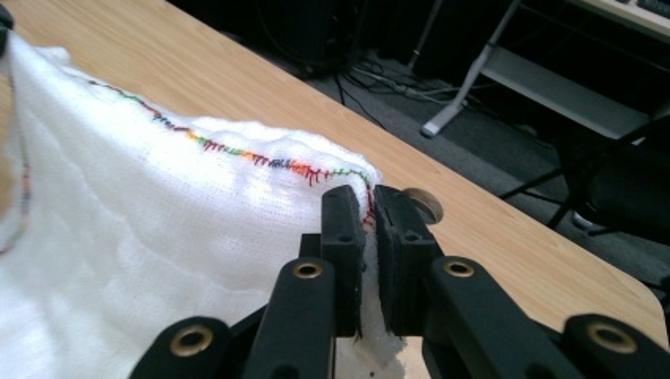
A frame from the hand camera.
need distance the spot at pixel 252,234 to the spot at pixel 184,243
(Unit: centimeters) Round it.
3 centimeters
in the picture how much farther away the spot at pixel 411,62 is than the spot at pixel 223,204
(Unit: centimeters) Round it.
196 centimeters
Of the spot at pixel 252,234 and the spot at pixel 378,65, which sits deeper in the scene?
The spot at pixel 378,65
Let me know whether the spot at pixel 346,141 is farther from the camera than 20 centimeters.
Yes
Work out how far the spot at pixel 184,243 is from the camera's viewpoint. (Unit: centimeters) Round it.
12 centimeters
How far is the spot at pixel 391,209 from the spot at pixel 346,141 (centimeters)? Round it.
32 centimeters
